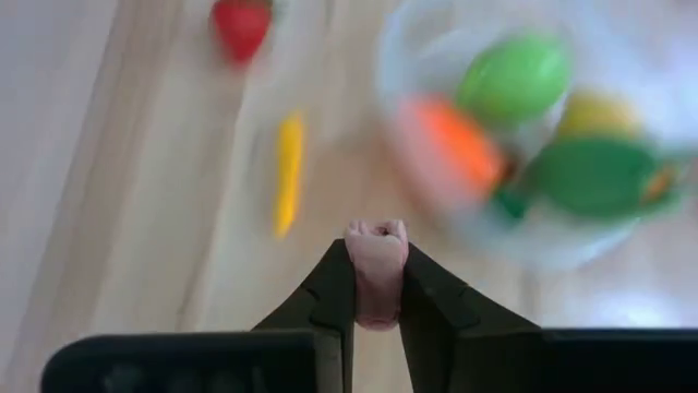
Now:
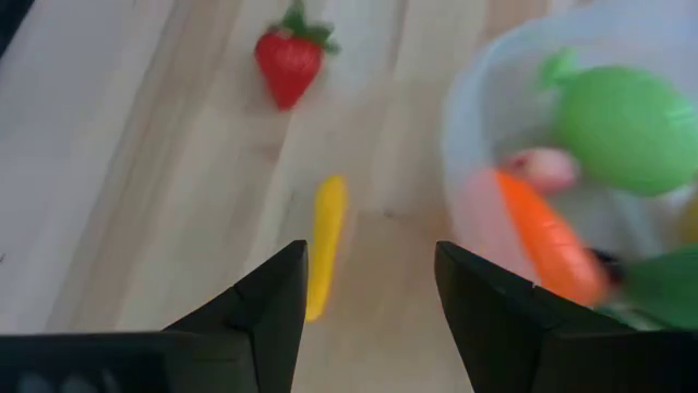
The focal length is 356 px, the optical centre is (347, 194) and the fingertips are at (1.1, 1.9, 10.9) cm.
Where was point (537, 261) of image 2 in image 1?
[452, 167]
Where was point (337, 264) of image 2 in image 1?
[301, 183]
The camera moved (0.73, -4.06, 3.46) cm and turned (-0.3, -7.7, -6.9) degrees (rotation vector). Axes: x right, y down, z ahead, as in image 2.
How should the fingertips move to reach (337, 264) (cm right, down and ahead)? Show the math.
Match in image 1: (301, 183)
Lens distortion: small
With the camera's turn undone = (301, 183) rotated by (0.3, 7.7, 6.9) degrees = (351, 179)
Parallax in y = 179 - 264 = -85 px
Pixels from centre = 179 - 194 = -15 px
Depth = (focal length · move down - pixels from centre · move ahead) / parallax = (356 · (-4.06) - (-15) · 3.46) / (-85) = (-1445.36 - (-51.9)) / (-85) = -1393.46 / (-85) = 16.4 cm
Right of the camera = (x - centre x) · depth / focal length = (337 - 347) · 16.4 / 356 = -0.5 cm
Down from the camera = (y - centre y) · depth / focal length = (264 - 194) · 16.4 / 356 = 3.2 cm
From the fingertips = (right, down, depth) - fingertips = (-0.5, 3.2, 16.4) - (1.1, 1.9, 10.9) = (-1.6, 1.3, 5.5) cm
Between the fingers? no
